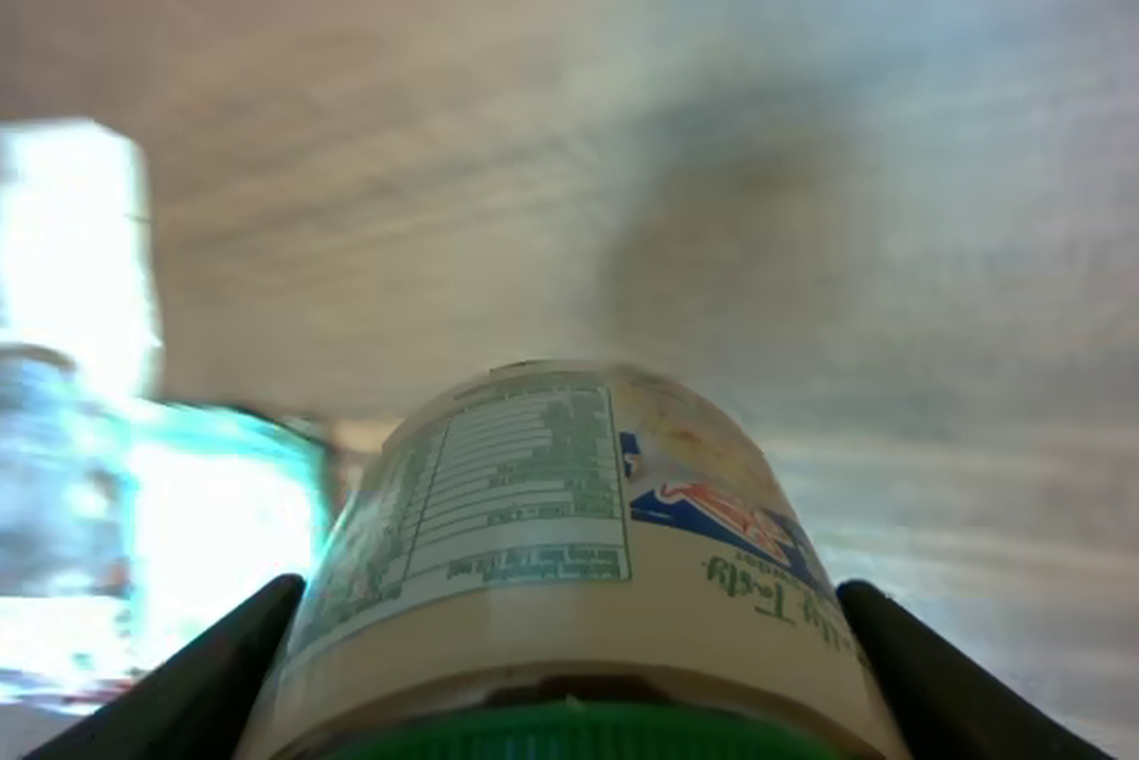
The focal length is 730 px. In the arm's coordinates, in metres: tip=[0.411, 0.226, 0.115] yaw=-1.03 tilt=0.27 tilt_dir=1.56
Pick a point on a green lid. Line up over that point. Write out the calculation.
Green lid: pixel (614, 725)
Where the gripper would land: (690, 354)
Gap right in the picture ≈ 0.010 m (measured in the arm's xy plane; from this camera angle, the point appears left of the landing spot)
Gap up in the picture ≈ 0.016 m (measured in the arm's xy plane; from this camera angle, the point appears below the landing spot)
Picture right, in the arm's axes = (cos(yaw), sin(yaw)) = (cos(-1.03), sin(-1.03)) = (0.515, -0.857)
Picture up, in the arm's axes = (-sin(yaw), cos(yaw)) = (0.857, 0.515)
Move = gap right · picture right + gap up · picture up = 0.010 · (0.515, -0.857) + 0.016 · (0.857, 0.515) = (0.019, 0.000) m
New position = tip + move = (0.411, 0.226) + (0.019, 0.000) = (0.430, 0.226) m
Length of the move = √(0.019² + 0.000²) = 0.019 m
Lined up before the move (within 0.02 m)? 0.019 < 0.02, so yes
